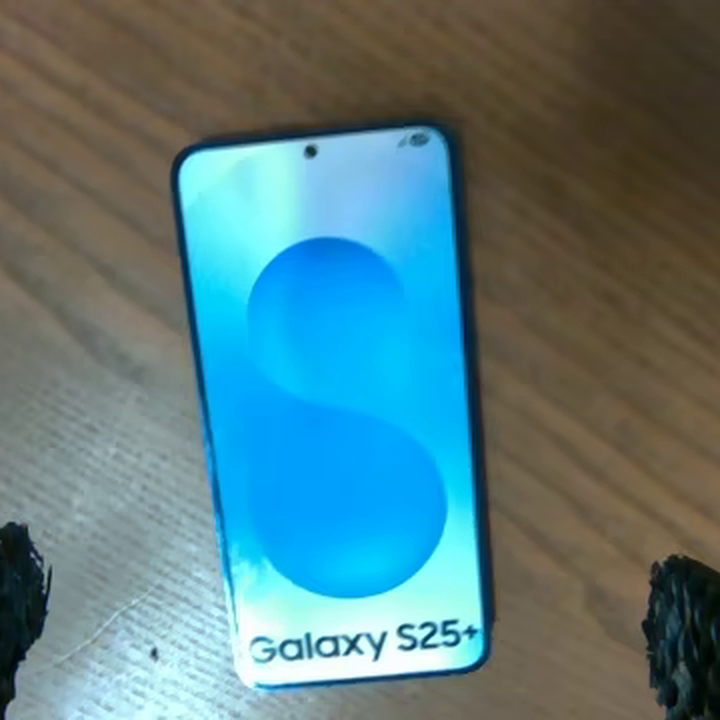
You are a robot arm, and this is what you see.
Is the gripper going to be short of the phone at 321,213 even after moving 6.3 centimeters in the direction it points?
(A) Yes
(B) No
A
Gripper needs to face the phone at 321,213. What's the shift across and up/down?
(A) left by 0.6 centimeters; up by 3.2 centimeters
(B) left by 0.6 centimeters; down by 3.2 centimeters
A
